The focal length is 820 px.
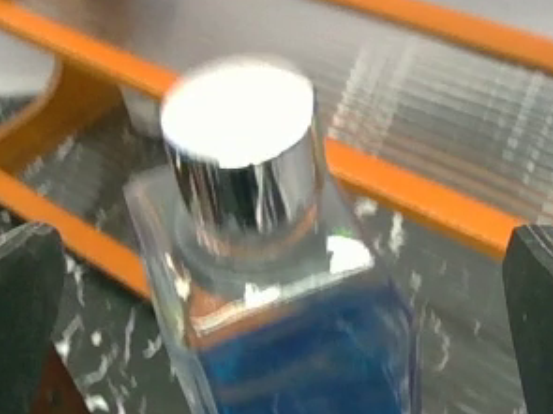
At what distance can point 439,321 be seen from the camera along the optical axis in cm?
49.9

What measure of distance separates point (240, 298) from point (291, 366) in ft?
0.08

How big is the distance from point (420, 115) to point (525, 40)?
7.0cm

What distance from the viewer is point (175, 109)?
0.18 meters

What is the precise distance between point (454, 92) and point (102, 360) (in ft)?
0.89

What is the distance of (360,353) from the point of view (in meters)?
0.21

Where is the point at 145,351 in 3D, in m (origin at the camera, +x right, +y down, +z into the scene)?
(-0.080, 0.089, 0.519)

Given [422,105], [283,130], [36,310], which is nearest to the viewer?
[36,310]

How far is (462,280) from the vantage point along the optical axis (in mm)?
518

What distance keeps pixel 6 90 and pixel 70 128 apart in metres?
0.11

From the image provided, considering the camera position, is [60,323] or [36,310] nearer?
[36,310]

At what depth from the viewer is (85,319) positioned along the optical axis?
0.54 meters

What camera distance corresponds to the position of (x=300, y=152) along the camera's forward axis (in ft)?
0.57

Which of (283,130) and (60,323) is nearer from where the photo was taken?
(283,130)

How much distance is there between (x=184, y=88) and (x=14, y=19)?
0.37 metres

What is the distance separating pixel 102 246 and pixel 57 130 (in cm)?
15.3

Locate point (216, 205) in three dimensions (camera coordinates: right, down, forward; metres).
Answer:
(-0.013, -0.001, 0.179)

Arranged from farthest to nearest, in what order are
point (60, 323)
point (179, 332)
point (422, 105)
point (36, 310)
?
point (60, 323), point (422, 105), point (179, 332), point (36, 310)

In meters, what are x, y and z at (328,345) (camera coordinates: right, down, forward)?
(0.013, 0.034, 0.201)

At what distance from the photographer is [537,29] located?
0.64 metres

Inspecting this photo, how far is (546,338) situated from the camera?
123mm

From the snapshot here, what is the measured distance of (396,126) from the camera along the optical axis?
1.395 ft
